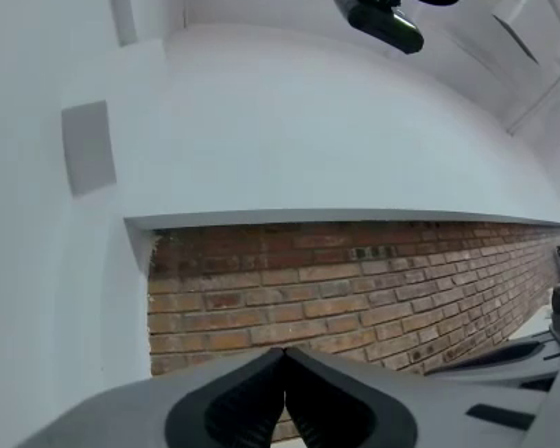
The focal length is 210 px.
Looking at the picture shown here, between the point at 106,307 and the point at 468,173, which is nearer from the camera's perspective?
the point at 106,307

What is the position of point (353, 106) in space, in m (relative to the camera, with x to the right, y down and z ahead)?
(0.342, -0.562, 0.896)

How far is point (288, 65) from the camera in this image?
99.3 cm

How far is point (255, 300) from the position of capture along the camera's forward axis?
1.969ft

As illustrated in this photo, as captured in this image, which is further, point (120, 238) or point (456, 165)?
point (456, 165)

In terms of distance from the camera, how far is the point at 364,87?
3.400 feet

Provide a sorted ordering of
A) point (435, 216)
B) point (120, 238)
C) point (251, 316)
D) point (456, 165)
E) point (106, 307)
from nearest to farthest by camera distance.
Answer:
point (106, 307)
point (120, 238)
point (251, 316)
point (435, 216)
point (456, 165)

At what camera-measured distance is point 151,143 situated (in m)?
0.591

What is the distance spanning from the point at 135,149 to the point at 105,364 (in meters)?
0.597

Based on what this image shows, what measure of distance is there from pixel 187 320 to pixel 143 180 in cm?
42.5

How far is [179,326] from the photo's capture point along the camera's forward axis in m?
0.523

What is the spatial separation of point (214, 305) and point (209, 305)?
0.017 meters

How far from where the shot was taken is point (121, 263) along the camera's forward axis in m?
0.456

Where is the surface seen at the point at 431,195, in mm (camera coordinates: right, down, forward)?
(624, -129, 745)

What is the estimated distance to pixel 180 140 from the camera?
617 millimetres

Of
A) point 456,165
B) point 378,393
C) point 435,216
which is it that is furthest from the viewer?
point 456,165

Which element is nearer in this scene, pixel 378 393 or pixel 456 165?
pixel 378 393

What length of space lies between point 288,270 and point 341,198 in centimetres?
28.4

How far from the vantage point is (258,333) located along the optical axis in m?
0.555

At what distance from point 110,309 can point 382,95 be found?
1.510 metres

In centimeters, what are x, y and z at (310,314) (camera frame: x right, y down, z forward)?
(9.7, 28.2, 60.7)

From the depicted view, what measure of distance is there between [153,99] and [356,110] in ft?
2.820

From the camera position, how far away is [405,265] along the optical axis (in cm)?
75.2
